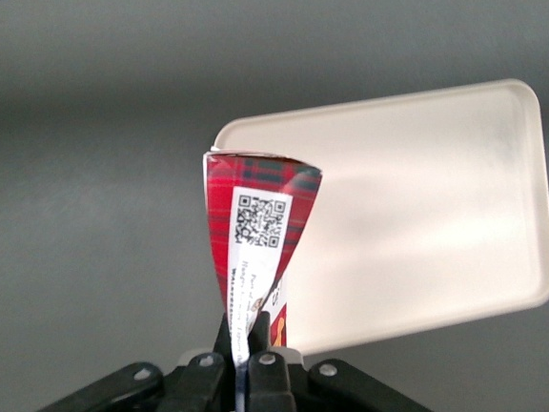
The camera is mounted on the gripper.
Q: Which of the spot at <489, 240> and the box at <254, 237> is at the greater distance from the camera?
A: spot at <489, 240>
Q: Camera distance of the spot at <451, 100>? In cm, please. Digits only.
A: 42.1
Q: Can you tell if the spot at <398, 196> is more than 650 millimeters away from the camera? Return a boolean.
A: False
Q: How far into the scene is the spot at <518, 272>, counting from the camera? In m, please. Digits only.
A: 0.441
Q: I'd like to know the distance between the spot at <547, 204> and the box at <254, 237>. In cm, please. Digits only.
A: 46.1
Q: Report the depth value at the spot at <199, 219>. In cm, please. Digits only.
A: 40.2
